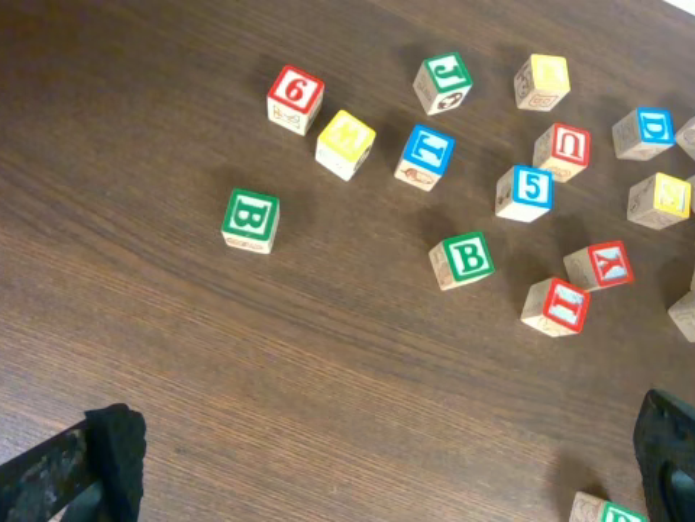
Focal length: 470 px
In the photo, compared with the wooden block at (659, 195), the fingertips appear lower.
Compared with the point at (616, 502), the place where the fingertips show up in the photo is higher.
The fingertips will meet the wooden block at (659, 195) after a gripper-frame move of 21.7 cm to the right, 3.9 cm down and 27.3 cm forward.
